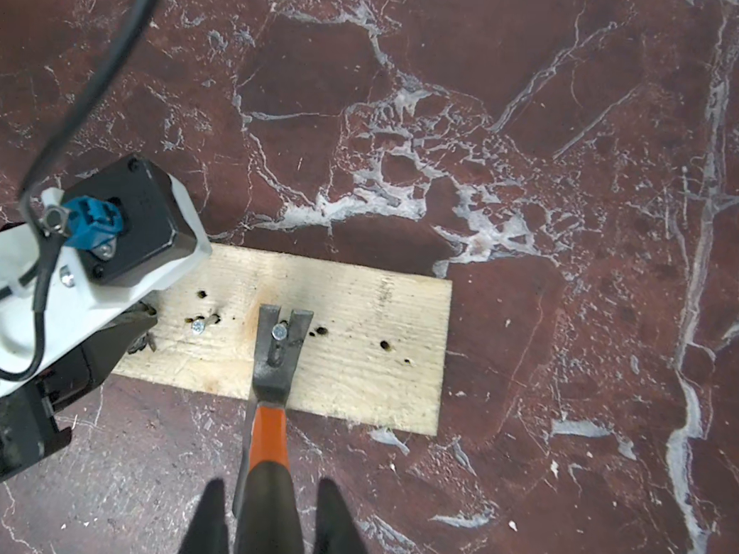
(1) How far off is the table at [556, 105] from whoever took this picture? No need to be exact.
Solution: It's about 13 in away.
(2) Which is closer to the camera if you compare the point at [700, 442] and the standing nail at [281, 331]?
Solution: The standing nail at [281, 331] is the nearer one.
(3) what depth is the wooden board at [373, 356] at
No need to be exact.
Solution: That's 11 in.
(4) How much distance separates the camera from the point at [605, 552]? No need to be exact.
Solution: Maybe 13 in.
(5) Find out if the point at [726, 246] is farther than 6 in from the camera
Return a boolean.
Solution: true
